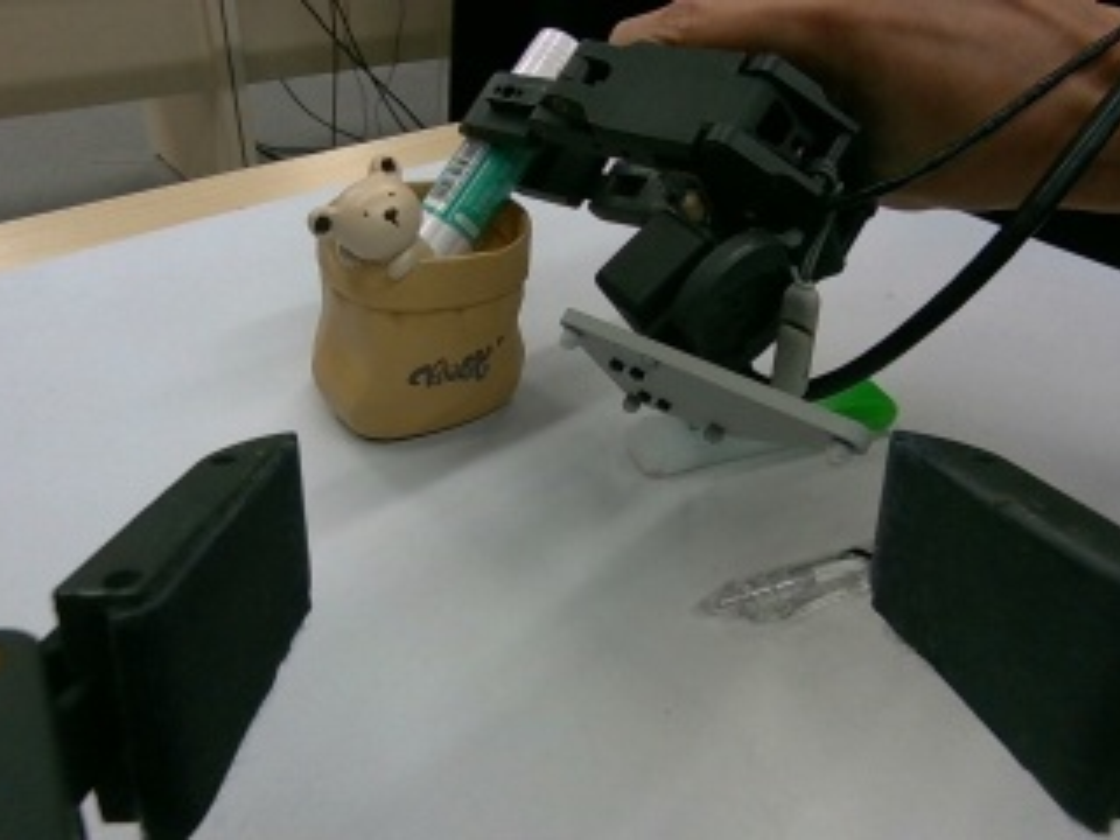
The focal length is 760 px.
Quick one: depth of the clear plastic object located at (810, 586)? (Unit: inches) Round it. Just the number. 10
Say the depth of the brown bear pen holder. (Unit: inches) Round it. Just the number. 10
